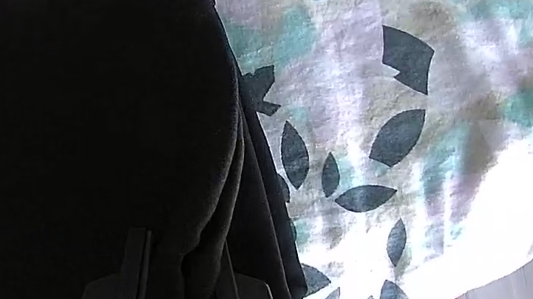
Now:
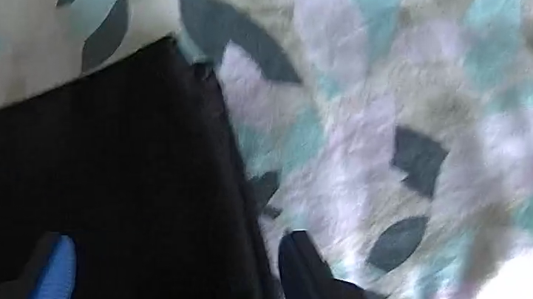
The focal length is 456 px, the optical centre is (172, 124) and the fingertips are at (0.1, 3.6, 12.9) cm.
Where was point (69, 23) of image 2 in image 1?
out of view
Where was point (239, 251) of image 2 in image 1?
[242, 146]
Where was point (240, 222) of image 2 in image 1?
[239, 114]
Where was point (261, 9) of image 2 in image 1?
out of view
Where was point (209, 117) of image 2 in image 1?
out of view
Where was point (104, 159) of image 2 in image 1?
[77, 55]
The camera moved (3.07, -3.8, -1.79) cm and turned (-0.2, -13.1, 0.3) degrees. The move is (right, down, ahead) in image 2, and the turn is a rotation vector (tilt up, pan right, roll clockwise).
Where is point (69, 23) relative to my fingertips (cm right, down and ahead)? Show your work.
In image 1: out of view, so can't triangulate
Estimated depth ≈ 21.0 cm
Right of the camera ≈ -4.9 cm
Down from the camera ≈ -4.9 cm
From the fingertips = (right, down, depth) - fingertips = (-4.9, -4.9, 21.0) - (0.1, 3.6, 12.9) = (-5.0, -8.5, 8.1) cm
Would closing now pinch that exact spot? no
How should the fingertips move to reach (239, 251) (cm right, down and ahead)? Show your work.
In image 1: (242, 146)
Lens distortion: small
With the camera's turn undone = (242, 146) rotated by (0.2, 13.1, -0.3) degrees = (355, 145)
Shift in x = 355 - 239 = 116 px
Pixels from centre = 355 - 172 = 183 px
Depth = (focal length · move right - pixels from centre · move ahead) / shift = (456 · 3.07 - 183 · (-1.79)) / 116 = (1399.92 - (-327.57)) / 116 = 1727.49 / 116 = 14.9 cm
Right of the camera ≈ 2.3 cm
Down from the camera ≈ 4.3 cm
From the fingertips = (right, down, depth) - fingertips = (2.3, 4.3, 14.9) - (0.1, 3.6, 12.9) = (2.2, 0.7, 2.0) cm
Would closing now pinch that exact spot? no
